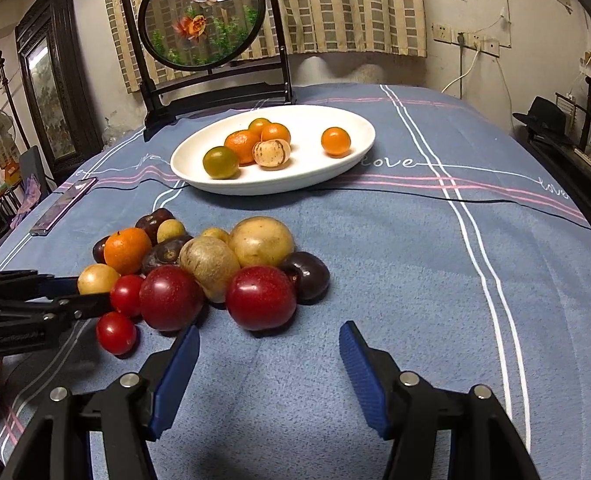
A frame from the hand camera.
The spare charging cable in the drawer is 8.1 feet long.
Is pixel column 463, row 434 less than 3 cm out from the lens? Answer yes or no. -> No
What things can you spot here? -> Fruits, potatoes, a white plate, a phone, grippers, a blue cloth
Measure the dark red plum near column 260, row 299 to pixel column 487, row 215, straight line. -> 21.4 cm
Which is nearer to the camera, would you say: the dark red plum near column 260, row 299 or pixel column 234, row 112? -> The dark red plum near column 260, row 299
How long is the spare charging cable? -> 8.1 feet
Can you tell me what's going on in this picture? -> Black grippers with blue pads reach toward a pile of mixed fruits and vegetables on a blue cloth, with a white plate of more produce behind it.
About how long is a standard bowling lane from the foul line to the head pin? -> It is 60 feet, or about 18.3 metres, from the foul line to the head pin.
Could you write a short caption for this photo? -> Robot grippers meet a colourful heap of produce on a blue tablecloth.
